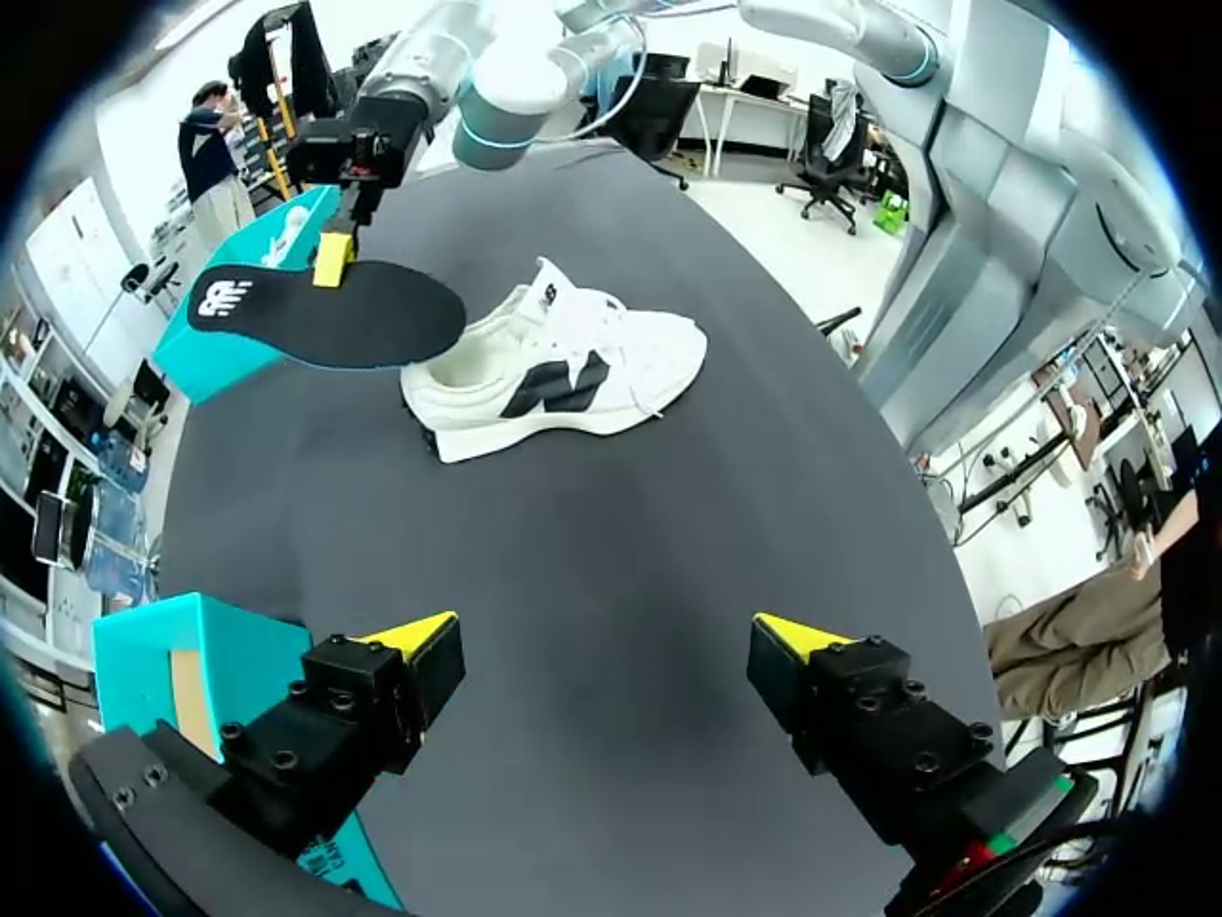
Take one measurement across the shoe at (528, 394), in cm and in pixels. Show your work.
Physical size ≈ 22.4 cm
Endpoints: (445, 461), (633, 310)
Apparent size = √((633 − 445)² + (461 − 310)²) = 241 px
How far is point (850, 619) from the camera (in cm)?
29.7
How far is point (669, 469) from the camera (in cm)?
36.3
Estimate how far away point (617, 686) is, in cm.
27.5
